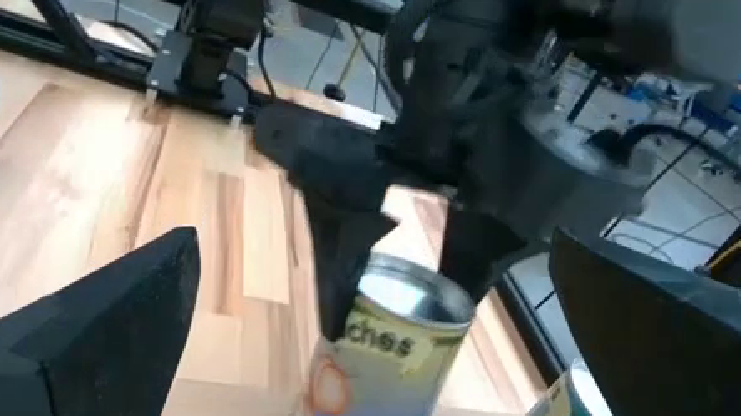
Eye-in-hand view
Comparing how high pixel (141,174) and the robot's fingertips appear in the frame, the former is higher.
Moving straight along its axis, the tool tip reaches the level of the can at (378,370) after 0.101 metres.
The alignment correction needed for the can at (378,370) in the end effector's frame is 0.010 metres to the right and 0.124 metres down.
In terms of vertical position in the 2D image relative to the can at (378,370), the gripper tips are further up.
